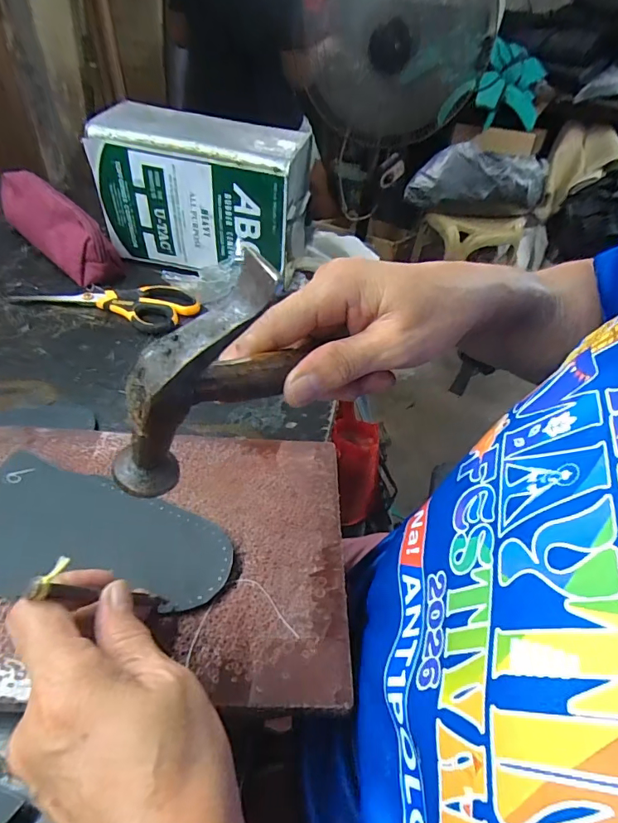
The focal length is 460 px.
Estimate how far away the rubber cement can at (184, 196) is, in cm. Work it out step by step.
Edges: (83, 150), (313, 150)
True size ≈ 28.0 cm
Apparent size = 313 − 83 = 230 px
Distance from the camera = focal length × true size ÷ apparent size = 460 × 28.0 ÷ 230 = 56.0 cm
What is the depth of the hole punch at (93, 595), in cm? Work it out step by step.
Edges: (28, 590), (159, 607)
True size ≈ 6.3 cm
Apparent size = √((159 − 28)² + (607 − 590)²) = 132 px
Distance from the camera = focal length × true size ÷ apparent size = 460 × 6.3 ÷ 132 = 22.0 cm
